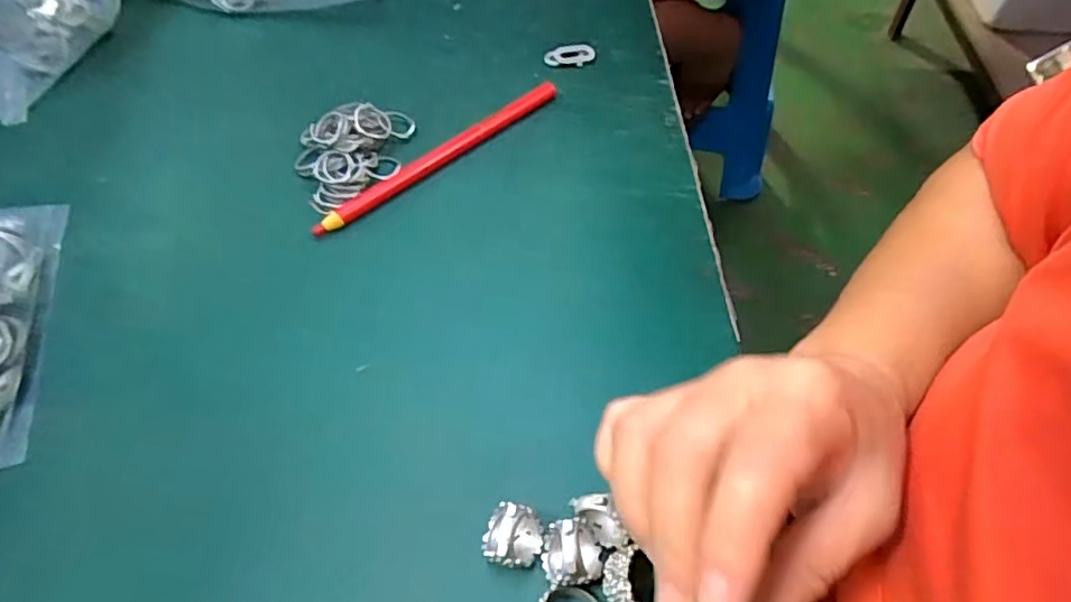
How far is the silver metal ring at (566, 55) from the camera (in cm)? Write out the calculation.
Opposite edges: (543, 59), (596, 53)
Actual size ≈ 3.4 cm
Size in pixels = √((596 − 543)² + (59 − 53)²) = 53 px
Focal length ≈ 640 px
Depth = focal length × actual size / size in pixels = 640 × 3.4 / 53 = 41.1 cm
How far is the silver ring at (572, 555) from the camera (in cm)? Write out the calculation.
Opposite edges: (572, 517), (572, 585)
Actual size ≈ 2.6 cm
Size in pixels = 585 − 517 = 68 px
Depth = focal length × actual size / size in pixels = 640 × 2.6 / 68 = 24.5 cm
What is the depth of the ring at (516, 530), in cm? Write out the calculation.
Opposite edges: (511, 501), (511, 568)
Actual size ≈ 2.6 cm
Size in pixels = 568 − 501 = 67 px
Depth = focal length × actual size / size in pixels = 640 × 2.6 / 67 = 24.8 cm
